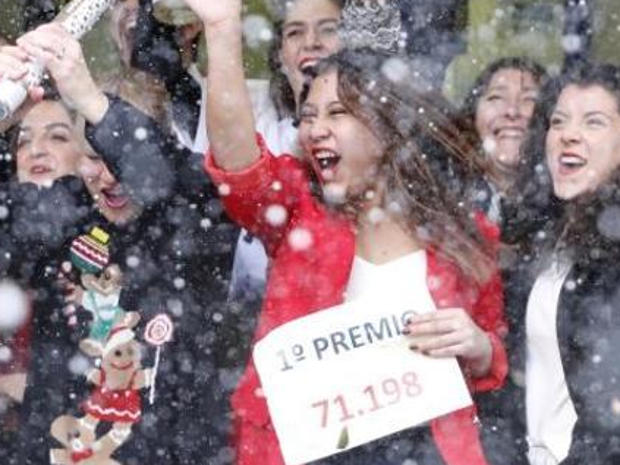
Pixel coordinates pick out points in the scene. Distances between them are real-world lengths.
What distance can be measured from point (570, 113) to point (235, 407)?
1092mm

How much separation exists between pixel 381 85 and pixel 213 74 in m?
0.44

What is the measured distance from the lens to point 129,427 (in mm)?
4394

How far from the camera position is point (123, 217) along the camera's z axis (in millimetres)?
4385

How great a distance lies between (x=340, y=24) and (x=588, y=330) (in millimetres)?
1191

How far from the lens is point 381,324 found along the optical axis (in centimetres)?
416

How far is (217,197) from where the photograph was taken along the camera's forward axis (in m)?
4.26

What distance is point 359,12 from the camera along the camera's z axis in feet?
15.7

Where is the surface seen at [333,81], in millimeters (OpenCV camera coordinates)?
(57, -365, 4203)

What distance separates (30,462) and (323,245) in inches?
38.1

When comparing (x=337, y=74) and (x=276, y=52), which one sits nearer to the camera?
(x=337, y=74)

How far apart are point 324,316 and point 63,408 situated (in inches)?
29.1

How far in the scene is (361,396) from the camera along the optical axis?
4117mm

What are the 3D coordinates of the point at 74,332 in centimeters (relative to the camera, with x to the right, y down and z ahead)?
(-60, 25, 436)

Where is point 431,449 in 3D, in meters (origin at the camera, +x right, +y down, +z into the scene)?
(0.29, 0.51, 4.12)

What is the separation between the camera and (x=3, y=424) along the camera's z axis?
4.60 m

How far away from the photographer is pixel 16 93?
3.80m

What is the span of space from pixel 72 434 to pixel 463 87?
162 centimetres

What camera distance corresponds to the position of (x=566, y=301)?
418 centimetres

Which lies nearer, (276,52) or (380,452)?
(380,452)

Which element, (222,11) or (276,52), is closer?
(222,11)
